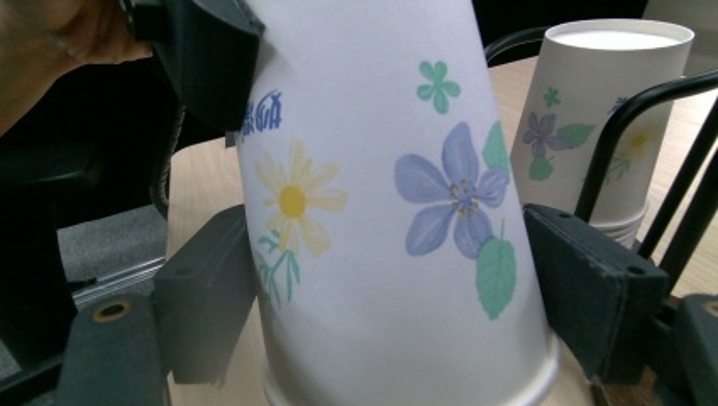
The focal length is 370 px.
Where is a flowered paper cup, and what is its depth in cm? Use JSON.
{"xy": [402, 308], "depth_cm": 6.2}
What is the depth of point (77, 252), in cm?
134.2
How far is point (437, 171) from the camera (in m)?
0.063
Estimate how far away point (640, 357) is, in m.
0.065
